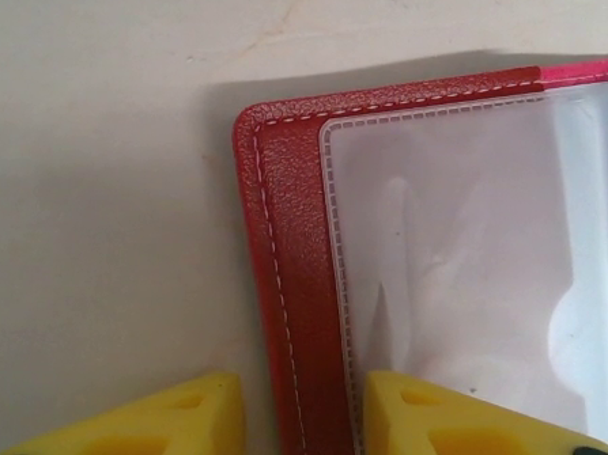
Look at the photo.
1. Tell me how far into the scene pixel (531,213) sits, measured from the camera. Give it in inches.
4.1in, roughly.
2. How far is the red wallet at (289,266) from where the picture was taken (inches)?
That's 3.6in.
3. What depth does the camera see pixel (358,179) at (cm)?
I'd say 9.2cm.
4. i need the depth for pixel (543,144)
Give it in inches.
4.1in from the camera.
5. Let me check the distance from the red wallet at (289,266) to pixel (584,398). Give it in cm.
Around 6.9cm.
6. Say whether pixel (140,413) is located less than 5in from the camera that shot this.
Yes.
